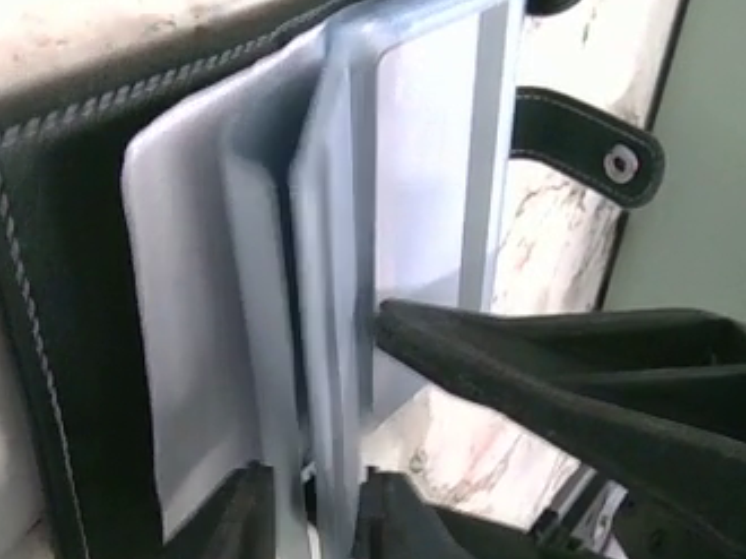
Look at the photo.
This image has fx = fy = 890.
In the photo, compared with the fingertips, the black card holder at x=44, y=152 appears higher.
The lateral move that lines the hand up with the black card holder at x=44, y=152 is 3 centimeters to the left.
